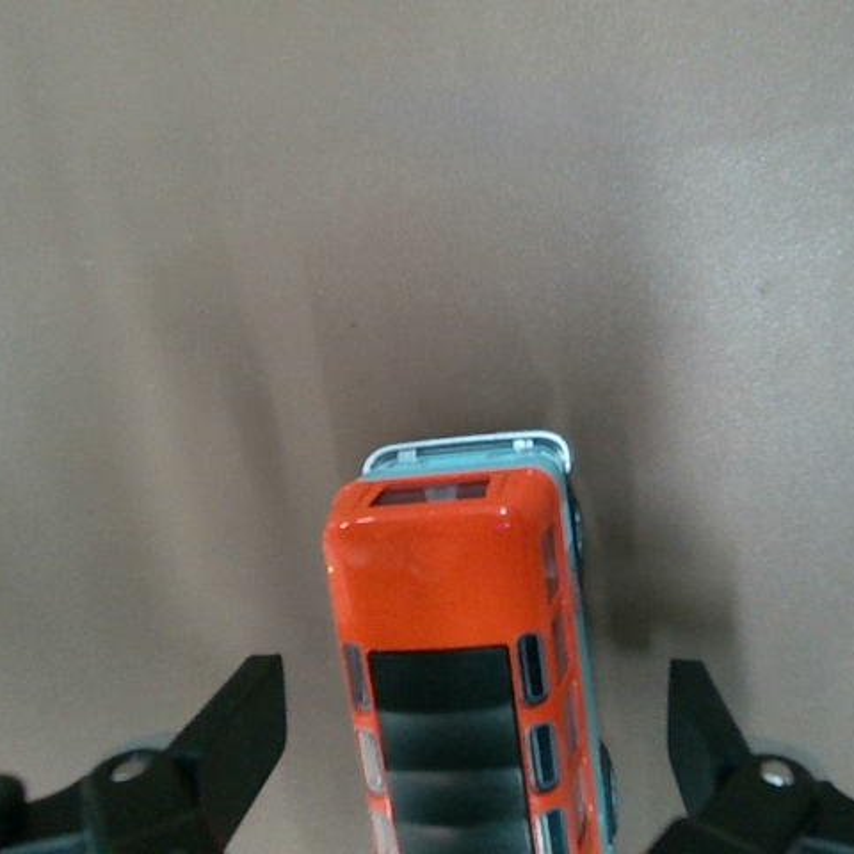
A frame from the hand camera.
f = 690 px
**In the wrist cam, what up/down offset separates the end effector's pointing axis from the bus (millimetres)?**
up: 44

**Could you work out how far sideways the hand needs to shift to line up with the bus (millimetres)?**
left: 3

